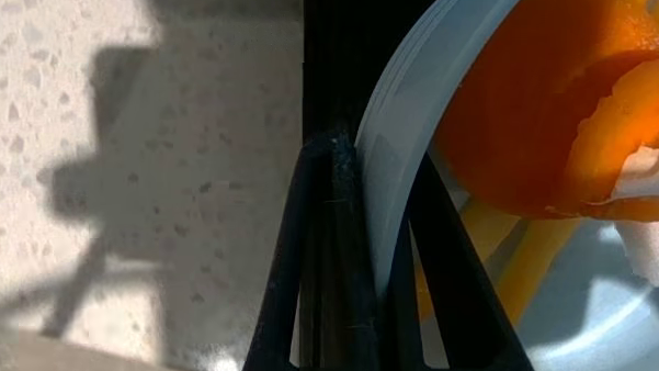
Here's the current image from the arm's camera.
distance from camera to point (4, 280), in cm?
20.3 cm
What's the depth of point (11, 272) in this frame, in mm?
203 mm
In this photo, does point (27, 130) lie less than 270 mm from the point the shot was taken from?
yes
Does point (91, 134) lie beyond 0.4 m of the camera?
no
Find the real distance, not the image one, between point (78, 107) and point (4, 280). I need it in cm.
5.7 cm
